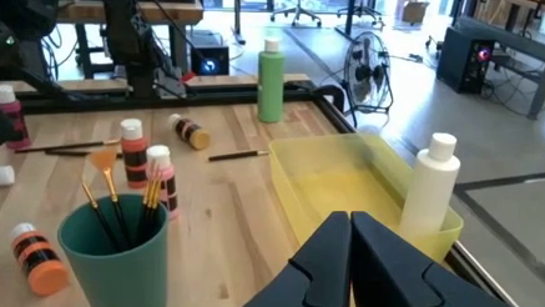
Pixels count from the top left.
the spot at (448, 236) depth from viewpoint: 0.4 metres.
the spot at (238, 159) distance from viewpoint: 0.7 metres.
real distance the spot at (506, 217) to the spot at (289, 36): 3.2 metres.
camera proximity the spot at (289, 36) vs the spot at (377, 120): The spot at (377, 120).
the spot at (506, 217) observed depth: 1.9 metres.
